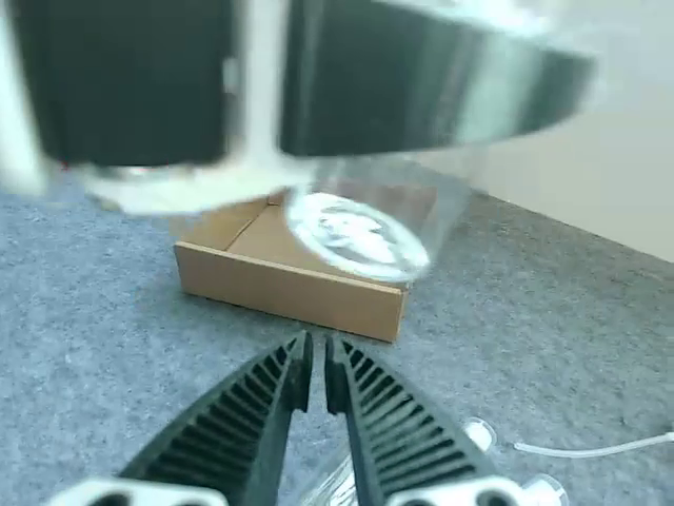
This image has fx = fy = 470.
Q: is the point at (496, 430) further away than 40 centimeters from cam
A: no
